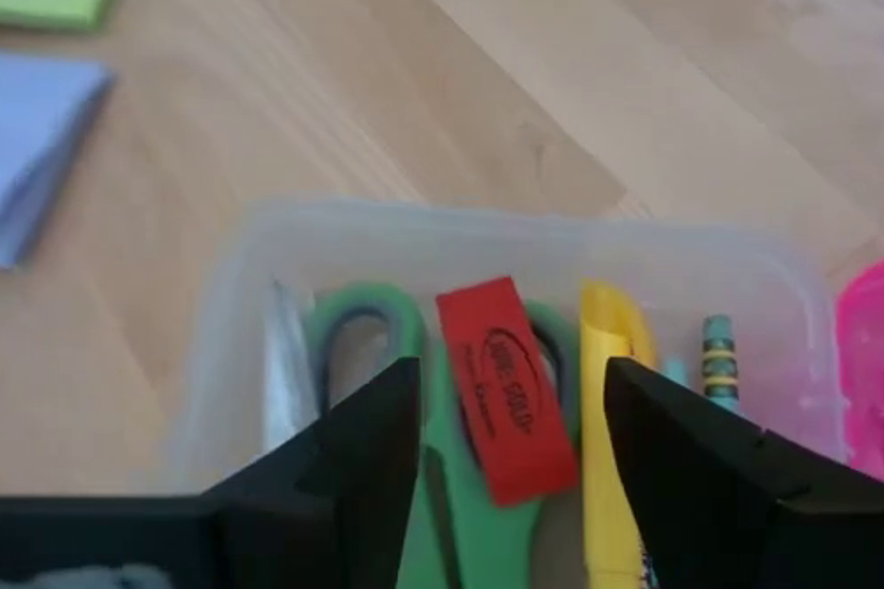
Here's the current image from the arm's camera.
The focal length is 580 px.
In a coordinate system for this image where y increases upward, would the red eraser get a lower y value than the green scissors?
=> no
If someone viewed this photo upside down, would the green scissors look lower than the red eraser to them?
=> no
